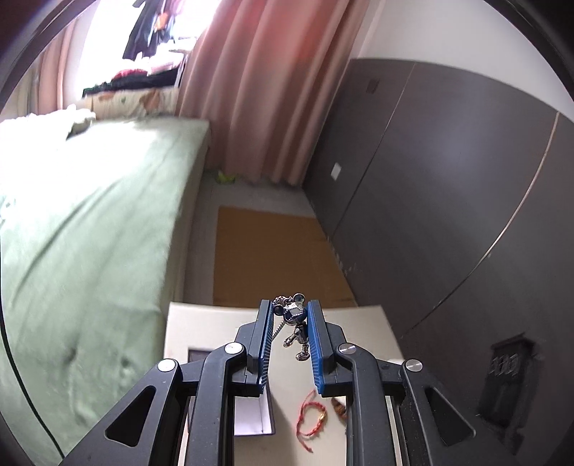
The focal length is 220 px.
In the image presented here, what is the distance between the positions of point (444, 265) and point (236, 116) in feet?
4.515

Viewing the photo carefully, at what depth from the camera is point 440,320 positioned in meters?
0.588

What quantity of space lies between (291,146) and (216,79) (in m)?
0.712

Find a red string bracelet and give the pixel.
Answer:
[312,416]

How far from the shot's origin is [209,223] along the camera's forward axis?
45.69 inches

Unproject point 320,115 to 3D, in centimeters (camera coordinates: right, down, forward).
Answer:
(21.5, -92.0, 130.8)

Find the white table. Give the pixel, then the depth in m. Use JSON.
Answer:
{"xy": [215, 315], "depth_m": 0.342}

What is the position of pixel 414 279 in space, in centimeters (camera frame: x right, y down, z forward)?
(46.9, 11.0, 72.3)

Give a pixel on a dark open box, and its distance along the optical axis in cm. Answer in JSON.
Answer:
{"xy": [251, 412], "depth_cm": 23.3}

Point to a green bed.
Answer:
(90,233)

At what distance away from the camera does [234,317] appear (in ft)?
1.158

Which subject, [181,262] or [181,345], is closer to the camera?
[181,345]

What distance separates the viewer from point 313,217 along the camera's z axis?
59.36 inches

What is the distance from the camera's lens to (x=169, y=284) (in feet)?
1.346

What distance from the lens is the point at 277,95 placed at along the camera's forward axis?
1129 mm

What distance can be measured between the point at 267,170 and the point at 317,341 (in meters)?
1.608

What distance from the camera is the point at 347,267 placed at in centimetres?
114.5

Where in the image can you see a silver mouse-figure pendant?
(295, 323)

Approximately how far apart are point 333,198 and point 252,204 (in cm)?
52.4

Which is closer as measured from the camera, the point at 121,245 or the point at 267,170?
the point at 121,245

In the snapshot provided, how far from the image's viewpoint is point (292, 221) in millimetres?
1391

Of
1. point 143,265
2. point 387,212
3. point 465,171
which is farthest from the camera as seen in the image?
point 387,212
